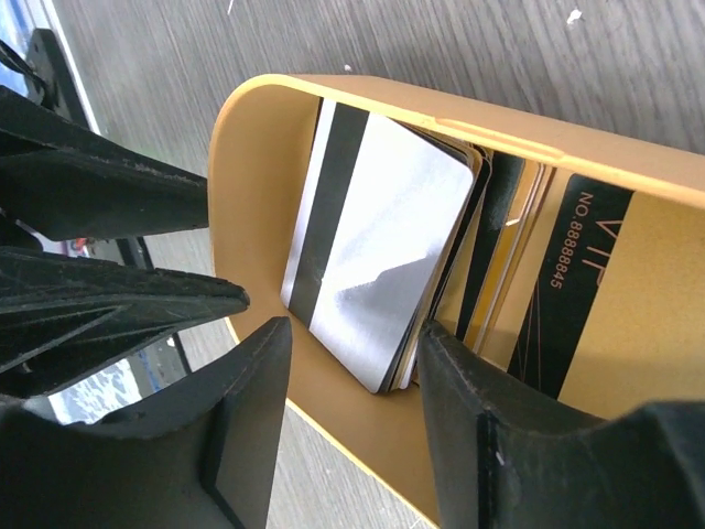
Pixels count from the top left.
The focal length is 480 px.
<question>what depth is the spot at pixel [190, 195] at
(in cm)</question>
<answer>15.5 centimetres</answer>
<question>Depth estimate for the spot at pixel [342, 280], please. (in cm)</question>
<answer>15.4 centimetres</answer>
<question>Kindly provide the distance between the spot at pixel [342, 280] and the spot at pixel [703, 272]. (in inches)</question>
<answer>3.7 inches</answer>
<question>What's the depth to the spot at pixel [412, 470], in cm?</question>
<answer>13.5 centimetres</answer>
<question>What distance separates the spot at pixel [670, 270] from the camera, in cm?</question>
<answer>10.1 centimetres</answer>
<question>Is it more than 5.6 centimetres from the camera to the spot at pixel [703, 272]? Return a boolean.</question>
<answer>true</answer>
